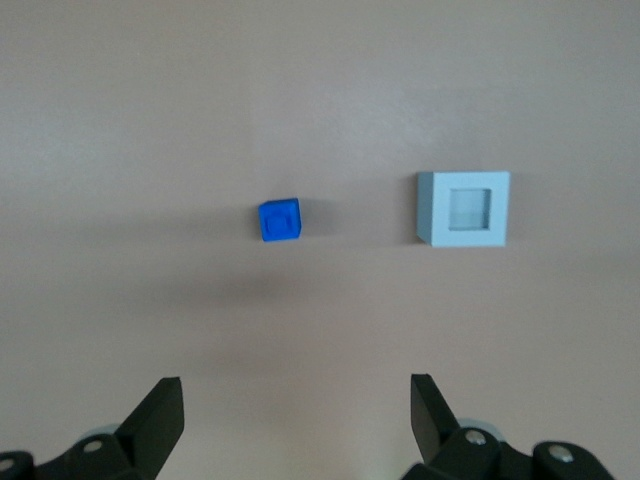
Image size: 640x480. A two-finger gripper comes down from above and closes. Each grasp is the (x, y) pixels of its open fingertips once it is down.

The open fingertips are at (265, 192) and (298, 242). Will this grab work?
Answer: Yes

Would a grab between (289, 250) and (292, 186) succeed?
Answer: Yes

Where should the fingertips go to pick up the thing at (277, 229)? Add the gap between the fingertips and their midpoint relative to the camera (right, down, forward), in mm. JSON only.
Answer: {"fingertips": [[254, 221], [307, 217]], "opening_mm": 69, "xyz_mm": [-56, -27, 502]}

